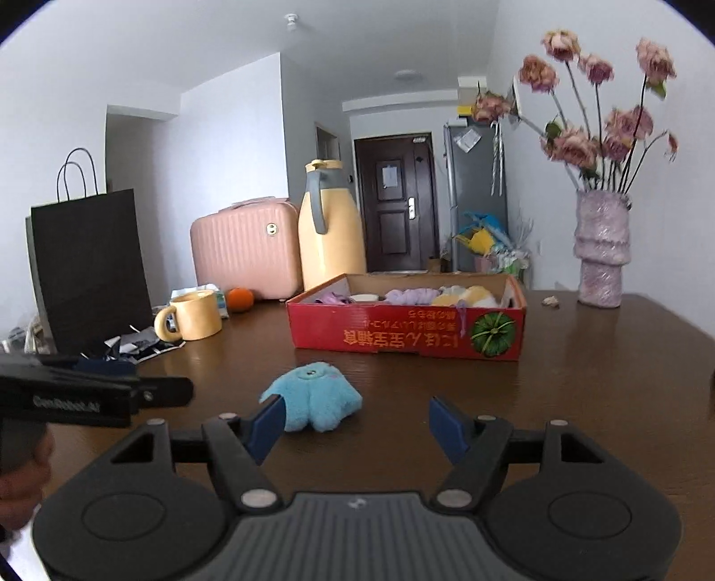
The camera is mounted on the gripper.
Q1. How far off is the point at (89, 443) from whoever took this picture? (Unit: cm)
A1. about 25.9 cm

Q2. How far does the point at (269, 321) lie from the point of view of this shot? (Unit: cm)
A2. about 63.4 cm

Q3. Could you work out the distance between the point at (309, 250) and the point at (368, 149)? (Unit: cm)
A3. about 454.5 cm

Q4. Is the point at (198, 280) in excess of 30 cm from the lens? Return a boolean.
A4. true

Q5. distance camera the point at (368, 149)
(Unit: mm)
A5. about 4489 mm

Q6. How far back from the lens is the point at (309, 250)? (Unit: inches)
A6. about 26.1 in

